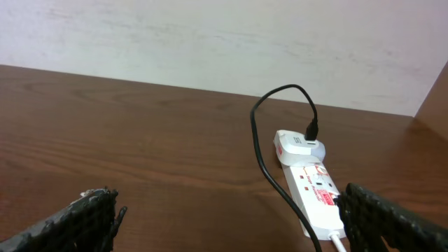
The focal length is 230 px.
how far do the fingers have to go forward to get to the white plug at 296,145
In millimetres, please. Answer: 226 millimetres.
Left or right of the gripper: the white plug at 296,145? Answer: Right.
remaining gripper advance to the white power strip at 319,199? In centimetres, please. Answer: 15.7 centimetres.
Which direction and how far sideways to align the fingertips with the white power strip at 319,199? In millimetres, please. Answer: 125 millimetres to the right.
